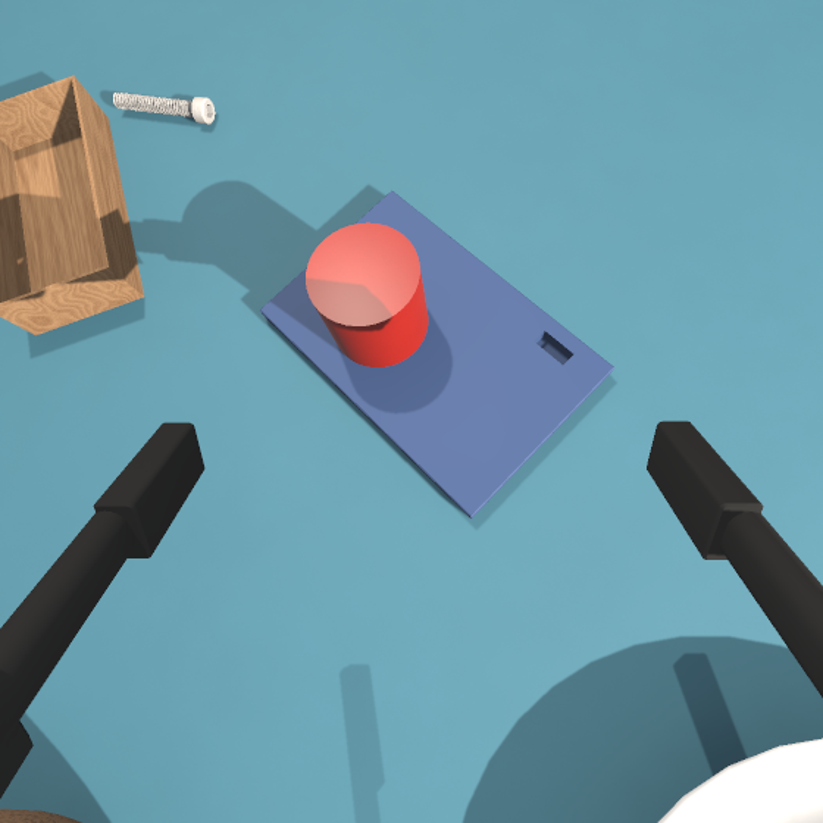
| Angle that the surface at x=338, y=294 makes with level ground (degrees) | 0° |
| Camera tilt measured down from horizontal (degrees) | 73° |
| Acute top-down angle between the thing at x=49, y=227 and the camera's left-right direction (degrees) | 71° |
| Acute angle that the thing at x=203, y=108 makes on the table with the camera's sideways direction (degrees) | 14° |
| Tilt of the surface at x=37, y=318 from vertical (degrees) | 0° |
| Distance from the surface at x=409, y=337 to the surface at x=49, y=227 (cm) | 21.1 cm |
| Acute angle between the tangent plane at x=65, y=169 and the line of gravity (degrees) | 90° |
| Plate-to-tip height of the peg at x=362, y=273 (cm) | 4.2 cm |
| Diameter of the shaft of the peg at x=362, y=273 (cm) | 4.3 cm |
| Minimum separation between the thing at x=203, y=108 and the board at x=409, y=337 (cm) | 11.0 cm |
